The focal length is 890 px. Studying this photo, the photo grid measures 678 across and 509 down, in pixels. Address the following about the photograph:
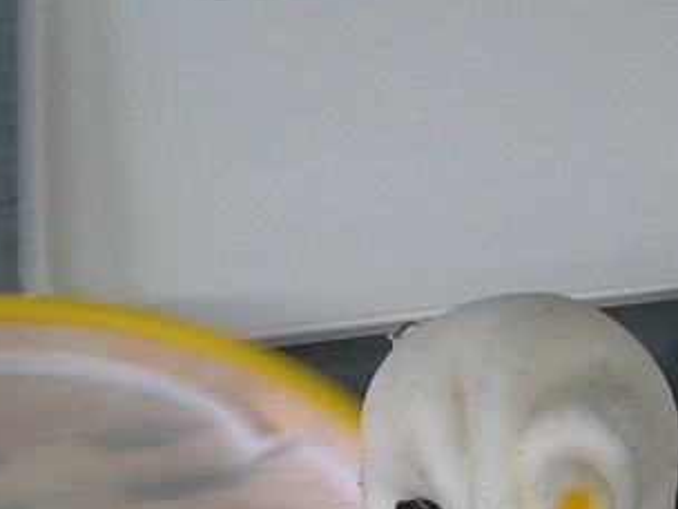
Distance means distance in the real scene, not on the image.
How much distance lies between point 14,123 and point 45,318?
15.2 centimetres

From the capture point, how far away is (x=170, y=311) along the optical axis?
277 mm

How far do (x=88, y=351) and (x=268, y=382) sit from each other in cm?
4.3

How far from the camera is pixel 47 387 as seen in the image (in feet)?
0.688

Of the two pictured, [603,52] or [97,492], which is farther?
[603,52]

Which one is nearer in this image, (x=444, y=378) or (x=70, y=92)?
(x=444, y=378)

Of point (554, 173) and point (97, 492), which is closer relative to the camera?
point (97, 492)

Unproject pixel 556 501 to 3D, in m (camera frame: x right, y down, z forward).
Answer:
(0.019, 0.022, 0.076)

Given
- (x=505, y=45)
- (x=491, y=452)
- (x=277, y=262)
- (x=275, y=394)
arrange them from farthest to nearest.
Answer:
(x=505, y=45) → (x=277, y=262) → (x=275, y=394) → (x=491, y=452)

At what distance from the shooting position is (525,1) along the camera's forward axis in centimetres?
43.1

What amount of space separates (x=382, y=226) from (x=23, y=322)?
0.142m

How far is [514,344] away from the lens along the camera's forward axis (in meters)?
0.090

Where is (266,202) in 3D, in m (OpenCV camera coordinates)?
(-0.024, -0.017, 0.315)

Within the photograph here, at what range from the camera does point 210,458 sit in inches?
8.25

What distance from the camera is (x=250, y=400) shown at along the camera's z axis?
0.201 m

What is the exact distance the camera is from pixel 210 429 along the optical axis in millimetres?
210

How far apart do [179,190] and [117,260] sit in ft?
0.122

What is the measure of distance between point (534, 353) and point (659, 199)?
275mm

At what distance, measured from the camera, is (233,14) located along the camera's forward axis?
0.395 meters

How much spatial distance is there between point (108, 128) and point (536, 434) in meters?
0.281

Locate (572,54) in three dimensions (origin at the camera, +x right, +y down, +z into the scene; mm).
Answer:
(105, -89, 403)

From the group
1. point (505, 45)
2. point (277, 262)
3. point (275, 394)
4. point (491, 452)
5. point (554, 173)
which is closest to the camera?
point (491, 452)

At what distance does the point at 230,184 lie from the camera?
1.048 ft
